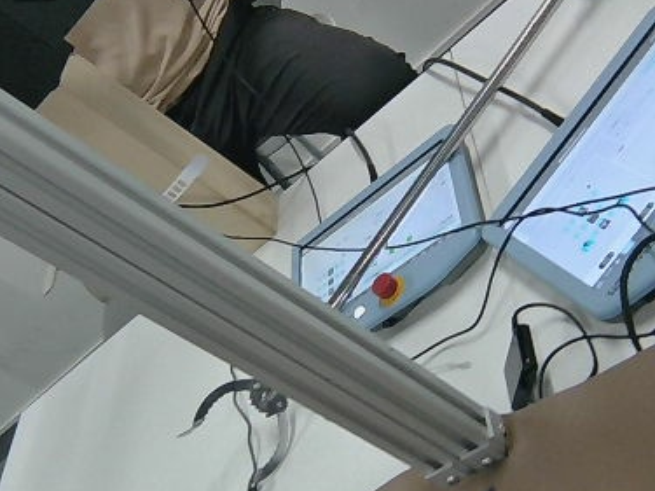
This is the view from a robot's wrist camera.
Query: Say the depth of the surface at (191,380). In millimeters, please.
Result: 1234mm
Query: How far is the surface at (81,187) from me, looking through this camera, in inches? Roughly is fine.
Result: 16in
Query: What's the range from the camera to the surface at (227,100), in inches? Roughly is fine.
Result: 60in
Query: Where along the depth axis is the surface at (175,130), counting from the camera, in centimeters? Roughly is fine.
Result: 122cm
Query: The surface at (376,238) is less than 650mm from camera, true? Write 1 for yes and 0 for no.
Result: 0
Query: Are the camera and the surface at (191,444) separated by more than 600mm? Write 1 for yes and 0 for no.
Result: 1
